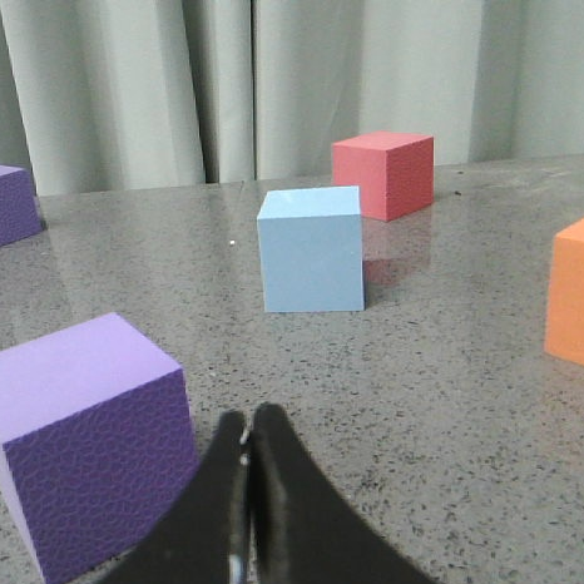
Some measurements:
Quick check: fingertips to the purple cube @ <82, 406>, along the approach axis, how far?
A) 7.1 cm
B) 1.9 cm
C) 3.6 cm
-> A
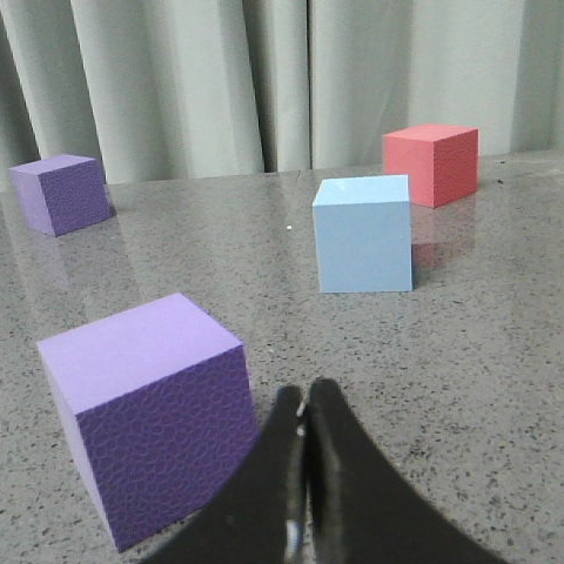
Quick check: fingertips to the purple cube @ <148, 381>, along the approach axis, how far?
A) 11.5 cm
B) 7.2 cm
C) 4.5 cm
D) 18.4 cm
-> B
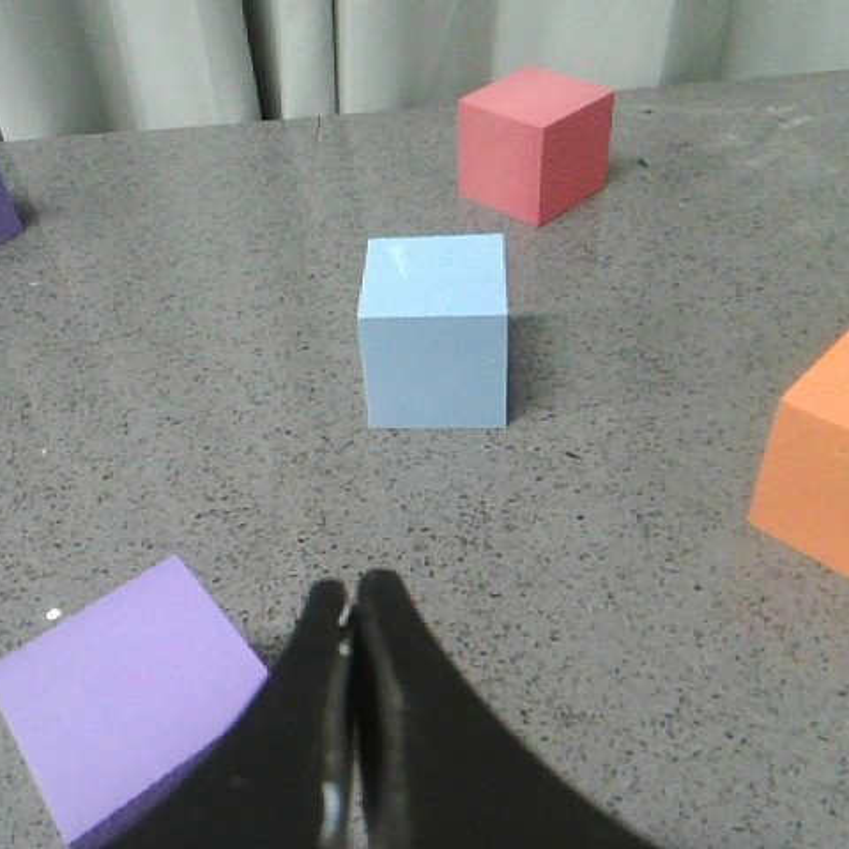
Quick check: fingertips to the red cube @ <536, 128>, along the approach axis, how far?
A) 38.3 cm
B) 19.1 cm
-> A
